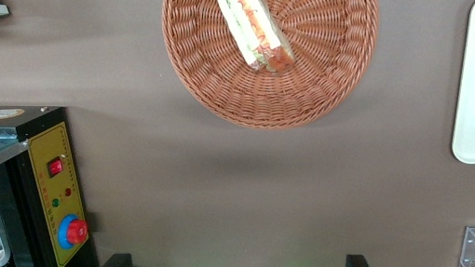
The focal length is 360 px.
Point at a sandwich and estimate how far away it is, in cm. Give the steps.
Location: (264, 48)
Edge pixels: (233, 35), (269, 13)
Apparent size = √((269 − 233)² + (35 − 13)²) = 42 px
Actual size ≈ 5.2 cm
Depth = focal length × actual size / apparent size = 360 × 5.2 / 42 = 44.6 cm
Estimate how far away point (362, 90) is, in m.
0.57
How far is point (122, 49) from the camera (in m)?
0.56
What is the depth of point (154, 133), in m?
0.61
